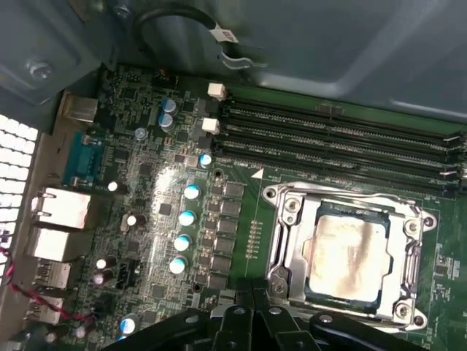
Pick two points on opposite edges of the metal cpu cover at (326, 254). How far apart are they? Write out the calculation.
Actual size ≈ 8.4 cm
Edges: (271, 247), (418, 266)
Size in pixels = sqrt((418 - 271)^2 + (266 - 247)^2) = 148 px
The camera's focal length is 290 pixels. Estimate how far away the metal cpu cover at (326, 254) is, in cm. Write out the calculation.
Depth = focal length * actual size / size in pixels = 290 * 8.4 / 148 = 16.5 cm
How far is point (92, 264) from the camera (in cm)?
16.3
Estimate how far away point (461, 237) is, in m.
0.17
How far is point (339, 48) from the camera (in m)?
0.13
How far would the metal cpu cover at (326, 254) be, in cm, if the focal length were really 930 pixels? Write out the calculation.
Depth = focal length * actual size / size in pixels = 930 * 8.4 / 148 = 52.8 cm
